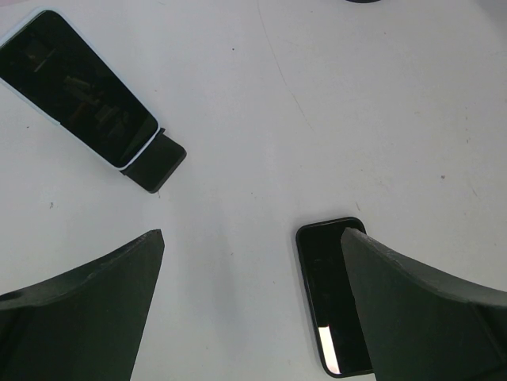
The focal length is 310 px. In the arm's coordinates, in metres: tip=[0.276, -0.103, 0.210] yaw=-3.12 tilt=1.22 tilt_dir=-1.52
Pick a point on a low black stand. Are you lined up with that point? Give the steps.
Low black stand: pixel (152, 168)
Spot straight below the gripper: (272, 270)
Gap right in the image: about -0.146 m
Gap up in the image: about 0.125 m
Image right, in the arm's axes = (cos(yaw), sin(yaw)) = (cos(-3.12), sin(-3.12)) = (-1.000, -0.022)
Image up, in the arm's axes = (-sin(yaw), cos(yaw)) = (0.022, -1.000)
Move = gap right * image right + gap up * image up = -0.146 * (-1.000, -0.022) + 0.125 * (0.022, -1.000) = (0.149, -0.122) m
New position = tip + move = (0.276, -0.103) + (0.149, -0.122) = (0.425, -0.225) m
Distance to move = sqrt(0.149^2 + (-0.122)^2) = 0.193 m
Lined up (within 0.02 m)? 0.193 >= 0.02, so no
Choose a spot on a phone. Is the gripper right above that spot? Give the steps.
Phone: pixel (50, 65)
Spot straight below the gripper: (272, 270)
Gap right in the image: about -0.177 m
Gap up in the image: about 0.156 m
Image right, in the arm's axes = (cos(yaw), sin(yaw)) = (cos(-3.12), sin(-3.12)) = (-1.000, -0.022)
Image up, in the arm's axes = (-sin(yaw), cos(yaw)) = (0.022, -1.000)
Move = gap right * image right + gap up * image up = -0.177 * (-1.000, -0.022) + 0.156 * (0.022, -1.000) = (0.180, -0.152) m
New position = tip + move = (0.276, -0.103) + (0.180, -0.152) = (0.456, -0.255) m
Distance to move = sqrt(0.180^2 + (-0.152)^2) = 0.236 m
Lined up (within 0.02 m)? 0.236 >= 0.02, so no
